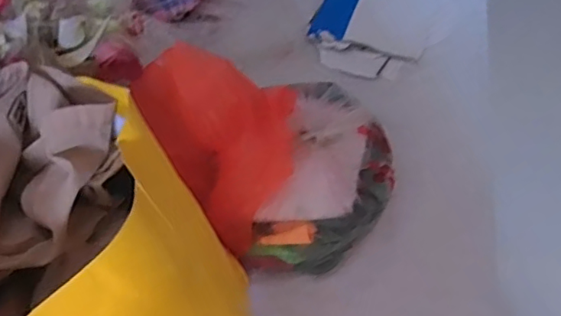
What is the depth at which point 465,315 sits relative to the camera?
0.66 meters

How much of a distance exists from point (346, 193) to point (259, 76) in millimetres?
358

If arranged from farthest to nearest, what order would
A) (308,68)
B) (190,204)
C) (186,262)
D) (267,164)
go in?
(308,68) → (267,164) → (190,204) → (186,262)

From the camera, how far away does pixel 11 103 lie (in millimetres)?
579

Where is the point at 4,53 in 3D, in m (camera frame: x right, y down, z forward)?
(-0.325, -0.122, 0.667)

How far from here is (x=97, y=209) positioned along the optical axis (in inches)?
22.09

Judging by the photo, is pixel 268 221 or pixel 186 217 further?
pixel 268 221

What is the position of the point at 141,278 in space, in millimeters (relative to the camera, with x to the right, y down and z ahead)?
(-107, 93, 429)

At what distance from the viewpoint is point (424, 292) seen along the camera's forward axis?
66.5 cm

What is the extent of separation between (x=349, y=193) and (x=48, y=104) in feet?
1.16

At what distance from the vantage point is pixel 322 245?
0.67 meters

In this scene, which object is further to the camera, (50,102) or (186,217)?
(50,102)

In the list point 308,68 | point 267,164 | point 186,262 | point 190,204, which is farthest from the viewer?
point 308,68

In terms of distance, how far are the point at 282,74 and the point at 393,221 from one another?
34.7 cm

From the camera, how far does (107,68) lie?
2.217 feet

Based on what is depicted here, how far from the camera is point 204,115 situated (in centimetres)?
65.0

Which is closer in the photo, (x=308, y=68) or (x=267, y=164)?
(x=267, y=164)

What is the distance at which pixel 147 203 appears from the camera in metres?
0.45

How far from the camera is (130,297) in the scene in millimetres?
428

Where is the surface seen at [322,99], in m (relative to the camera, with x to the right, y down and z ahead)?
(0.057, -0.078, 0.744)

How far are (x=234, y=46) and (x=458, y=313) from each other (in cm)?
58.8

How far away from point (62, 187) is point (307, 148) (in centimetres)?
28.5

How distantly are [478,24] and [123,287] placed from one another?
79.5 cm
